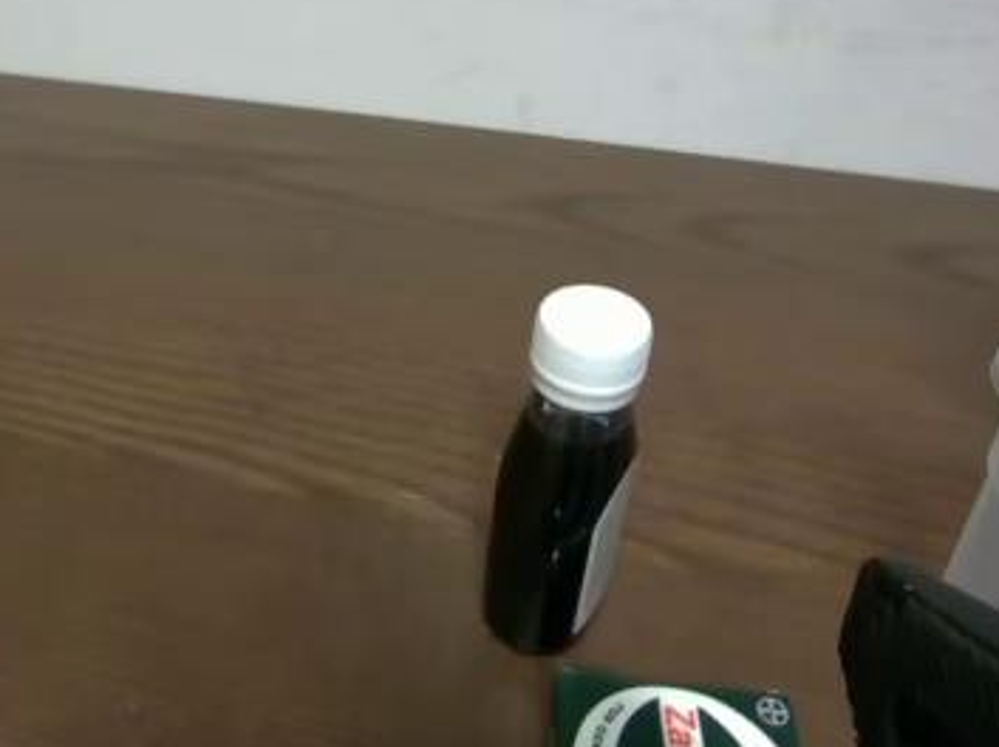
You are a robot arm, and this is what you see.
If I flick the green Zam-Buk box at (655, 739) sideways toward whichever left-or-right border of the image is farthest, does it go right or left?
Left

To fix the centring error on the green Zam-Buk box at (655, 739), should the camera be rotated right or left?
Right

